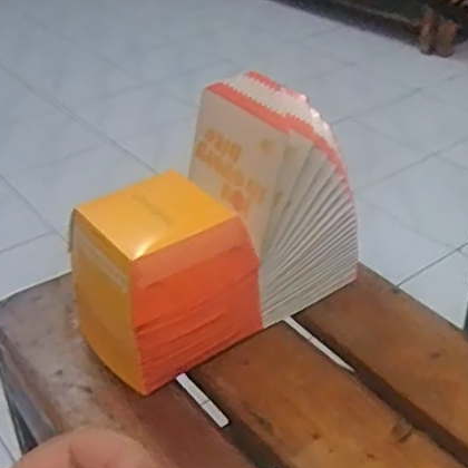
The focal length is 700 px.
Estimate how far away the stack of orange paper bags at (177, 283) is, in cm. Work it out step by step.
Endpoints: (164, 171), (164, 385)
Real size ≈ 16.3 cm
Size in pixels = 385 - 171 = 214 px
Distance = focal length × real size / size in pixels = 700 × 16.3 / 214 = 53.3 cm
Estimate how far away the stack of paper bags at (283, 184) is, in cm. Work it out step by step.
Endpoints: (218, 81), (326, 297)
Real size ≈ 20.0 cm
Size in pixels = √((326 - 218)² + (297 - 81)²) = 241 px
Distance = focal length × real size / size in pixels = 700 × 20.0 / 241 = 58.1 cm
